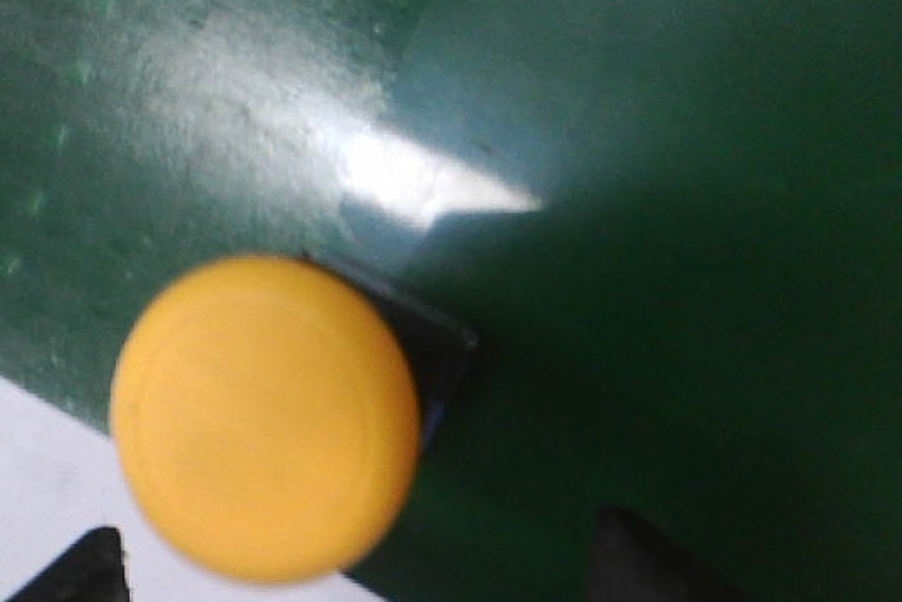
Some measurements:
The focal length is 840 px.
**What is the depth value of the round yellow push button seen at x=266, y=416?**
about 0.111m

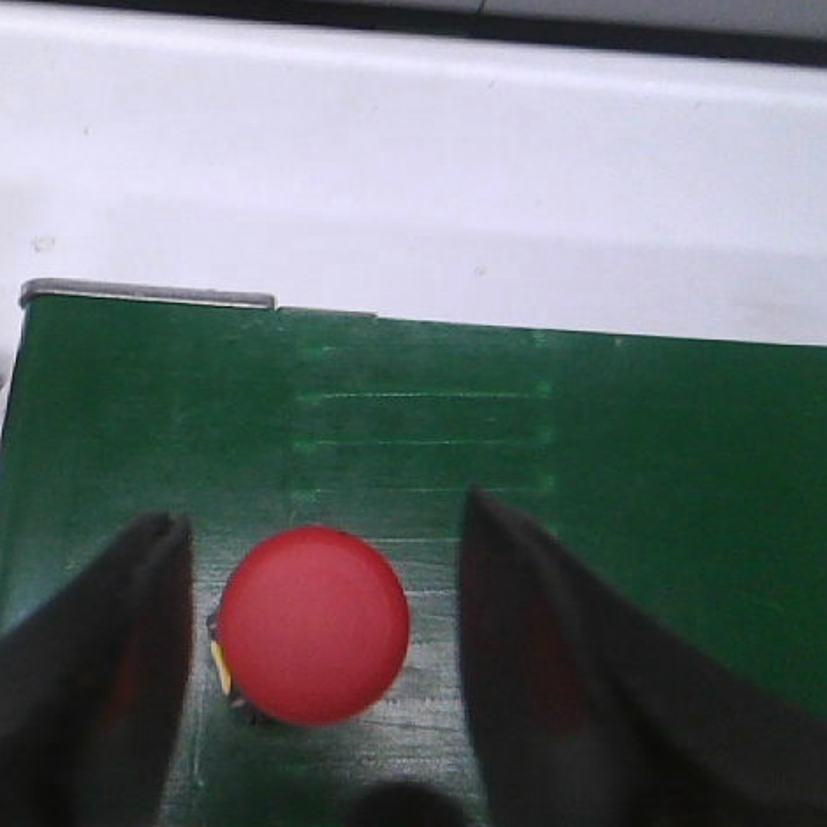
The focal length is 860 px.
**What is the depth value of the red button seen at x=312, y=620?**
about 0.152m

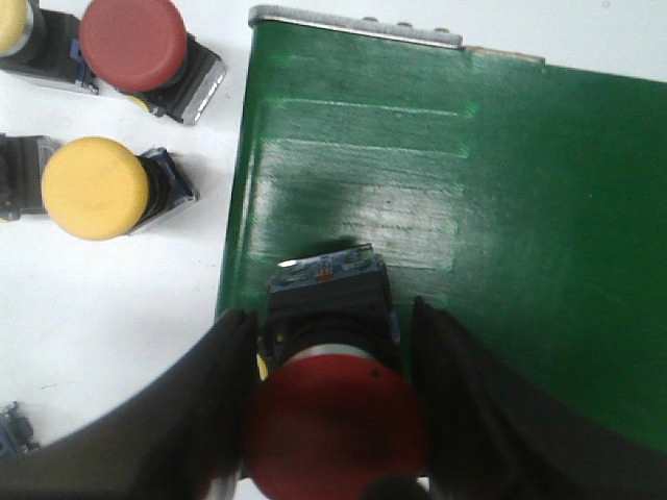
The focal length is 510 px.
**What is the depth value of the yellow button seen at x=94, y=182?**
about 0.189m

